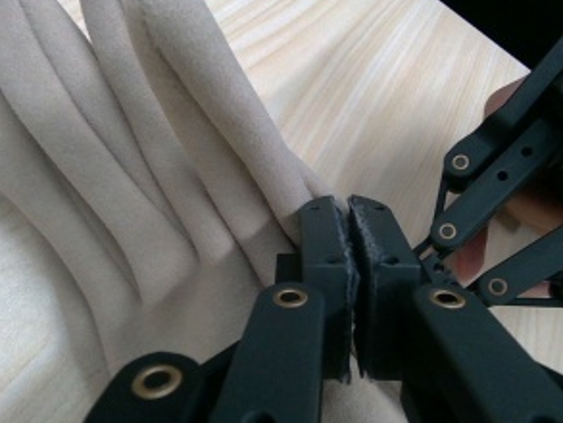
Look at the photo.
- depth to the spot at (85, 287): 10.7 cm
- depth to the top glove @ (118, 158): 12.3 cm
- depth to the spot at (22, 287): 12.3 cm
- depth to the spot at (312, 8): 25.5 cm
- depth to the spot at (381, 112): 22.7 cm
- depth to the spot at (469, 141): 14.1 cm
